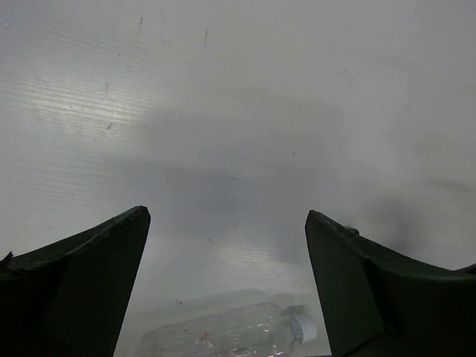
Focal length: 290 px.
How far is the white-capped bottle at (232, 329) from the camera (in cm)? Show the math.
Actual size ≈ 19.4 cm
Opposite edges: (153, 329), (315, 329)
Apparent size = 315 − 153 = 162 px
Depth = focal length × actual size ÷ apparent size = 290 × 19.4 ÷ 162 = 34.7 cm
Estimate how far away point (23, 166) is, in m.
0.27
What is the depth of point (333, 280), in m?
0.11
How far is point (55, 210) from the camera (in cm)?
28.5
